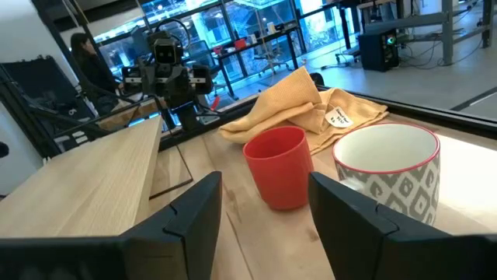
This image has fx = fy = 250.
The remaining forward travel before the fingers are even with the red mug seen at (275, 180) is 18.0 cm.
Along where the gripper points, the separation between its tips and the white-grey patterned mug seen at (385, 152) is 13.0 cm.
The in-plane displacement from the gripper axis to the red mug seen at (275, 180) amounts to 2.3 cm to the right and 10.0 cm down.
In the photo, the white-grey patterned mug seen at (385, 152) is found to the right of the gripper.
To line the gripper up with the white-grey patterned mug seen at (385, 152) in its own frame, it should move 12.4 cm to the right and 4.2 cm down.
